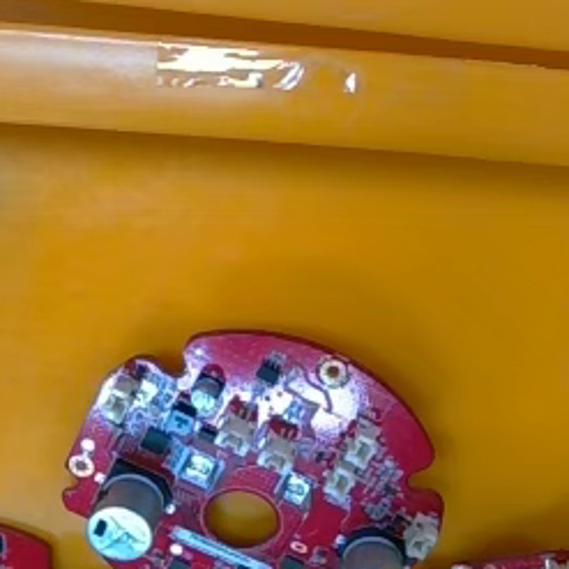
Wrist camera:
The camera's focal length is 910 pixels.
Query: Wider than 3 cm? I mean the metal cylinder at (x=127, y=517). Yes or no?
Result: no
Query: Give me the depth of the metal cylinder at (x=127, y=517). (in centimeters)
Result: roughly 21.4 cm
